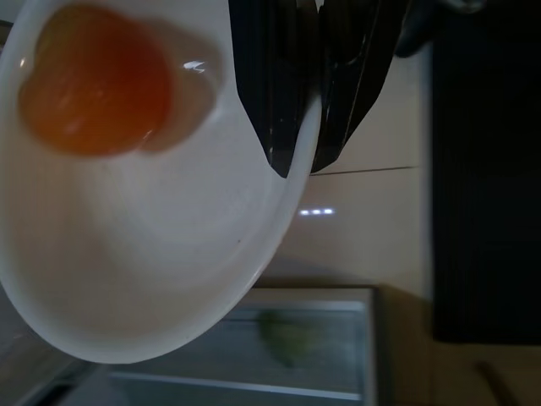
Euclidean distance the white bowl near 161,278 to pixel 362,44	0.105 m.
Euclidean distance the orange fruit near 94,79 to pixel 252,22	0.066 m.
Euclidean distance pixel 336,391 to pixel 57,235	0.442 m.
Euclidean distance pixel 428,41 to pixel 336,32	0.558 m.
